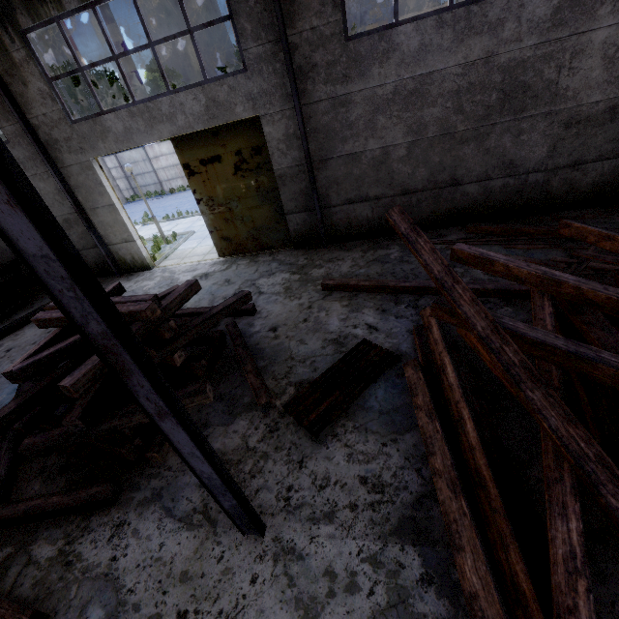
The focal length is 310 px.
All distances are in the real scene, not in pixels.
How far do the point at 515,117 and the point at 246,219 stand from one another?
25.1ft

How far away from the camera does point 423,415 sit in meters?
3.83

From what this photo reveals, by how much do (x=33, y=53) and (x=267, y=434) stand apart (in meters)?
11.4

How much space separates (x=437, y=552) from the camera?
10.2 ft

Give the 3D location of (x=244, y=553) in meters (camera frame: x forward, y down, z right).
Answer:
(3.46, 2.73, -0.73)

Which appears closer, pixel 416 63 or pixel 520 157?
pixel 416 63

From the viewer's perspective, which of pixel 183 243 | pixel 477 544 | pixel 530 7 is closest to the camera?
pixel 477 544

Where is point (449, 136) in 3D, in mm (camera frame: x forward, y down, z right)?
(7801, -4351, 3523)

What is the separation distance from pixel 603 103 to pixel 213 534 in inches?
441

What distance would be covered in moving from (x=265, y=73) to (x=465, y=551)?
9581mm

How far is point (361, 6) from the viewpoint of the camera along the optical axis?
72562 mm

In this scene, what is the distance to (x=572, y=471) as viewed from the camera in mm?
2703

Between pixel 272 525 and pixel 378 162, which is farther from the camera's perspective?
pixel 378 162

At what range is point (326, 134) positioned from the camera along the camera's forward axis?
8.17 m

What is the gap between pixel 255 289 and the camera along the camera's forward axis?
8555mm

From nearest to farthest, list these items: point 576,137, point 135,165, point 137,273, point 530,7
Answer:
point 530,7
point 576,137
point 137,273
point 135,165

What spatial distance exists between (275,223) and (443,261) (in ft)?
23.3

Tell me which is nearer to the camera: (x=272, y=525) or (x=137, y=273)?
(x=272, y=525)

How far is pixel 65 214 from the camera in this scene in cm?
1077

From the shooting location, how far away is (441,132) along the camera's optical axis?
778 centimetres

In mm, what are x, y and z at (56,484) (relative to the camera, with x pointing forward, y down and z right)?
(4750, 2679, -3882)

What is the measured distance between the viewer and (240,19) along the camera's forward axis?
7.08 metres

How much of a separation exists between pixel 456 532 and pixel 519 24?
9.29 m
